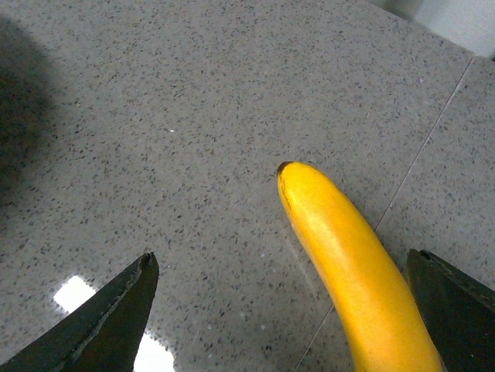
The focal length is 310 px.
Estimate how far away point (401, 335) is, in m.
0.140
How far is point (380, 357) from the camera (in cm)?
13.9
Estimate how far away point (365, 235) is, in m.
0.159
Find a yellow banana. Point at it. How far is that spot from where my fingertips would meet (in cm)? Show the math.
Where the fingertips would meet: pixel (272, 259), depth ≈ 10.0 cm
Yellow banana: pixel (389, 339), depth ≈ 14.1 cm
Forward = object depth − fingertip depth = 14.1 − 10.0 = 4.1 cm
Right of the fingertips ≈ 5.7 cm
Down from the fingertips ≈ 4.6 cm
Total distance = √(forward² + right² + down²) = √(4.1² + 5.7² + 4.6²) = 8.4 cm
